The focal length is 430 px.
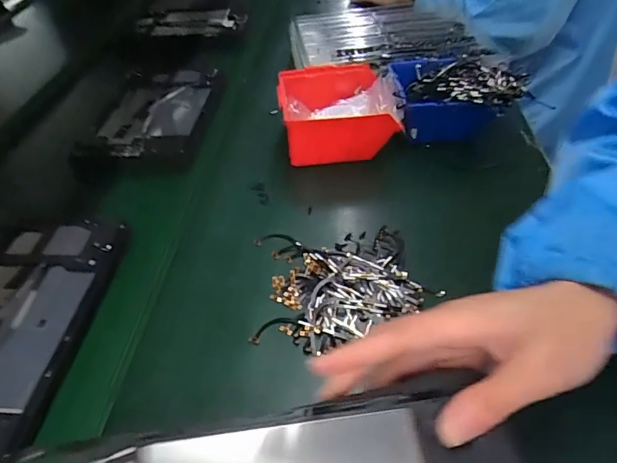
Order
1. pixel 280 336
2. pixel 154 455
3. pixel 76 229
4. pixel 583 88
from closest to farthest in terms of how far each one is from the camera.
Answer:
pixel 154 455
pixel 280 336
pixel 76 229
pixel 583 88

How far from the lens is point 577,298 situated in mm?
218

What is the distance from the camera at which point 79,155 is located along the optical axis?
0.518m

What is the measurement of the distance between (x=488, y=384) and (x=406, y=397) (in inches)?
1.56

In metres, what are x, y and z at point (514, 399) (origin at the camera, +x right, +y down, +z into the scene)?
(0.095, 0.077, 0.203)

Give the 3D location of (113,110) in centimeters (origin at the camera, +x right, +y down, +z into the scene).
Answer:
(-28.2, -17.4, 61.0)

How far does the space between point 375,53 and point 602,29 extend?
51.5cm

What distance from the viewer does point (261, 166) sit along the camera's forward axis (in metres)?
0.512

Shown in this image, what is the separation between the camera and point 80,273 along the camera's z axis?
38.9 cm

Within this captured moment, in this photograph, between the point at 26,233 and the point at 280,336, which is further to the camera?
the point at 26,233

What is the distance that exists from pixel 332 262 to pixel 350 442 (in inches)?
8.07

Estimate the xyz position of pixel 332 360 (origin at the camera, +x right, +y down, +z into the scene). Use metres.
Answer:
(0.011, 0.062, 0.208)

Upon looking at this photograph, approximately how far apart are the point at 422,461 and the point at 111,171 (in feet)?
1.513

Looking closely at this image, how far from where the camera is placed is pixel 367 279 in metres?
0.390

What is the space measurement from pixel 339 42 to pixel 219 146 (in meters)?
0.246

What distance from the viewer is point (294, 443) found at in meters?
0.212

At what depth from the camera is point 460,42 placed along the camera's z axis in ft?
2.014

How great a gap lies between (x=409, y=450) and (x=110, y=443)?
5.81 inches

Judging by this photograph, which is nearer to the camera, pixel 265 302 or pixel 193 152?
pixel 265 302

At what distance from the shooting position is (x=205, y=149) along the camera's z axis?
530 mm

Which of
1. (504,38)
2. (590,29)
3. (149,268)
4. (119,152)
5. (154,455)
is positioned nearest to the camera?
(154,455)

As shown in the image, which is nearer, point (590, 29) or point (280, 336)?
point (280, 336)

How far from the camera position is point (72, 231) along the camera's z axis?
42.9 cm
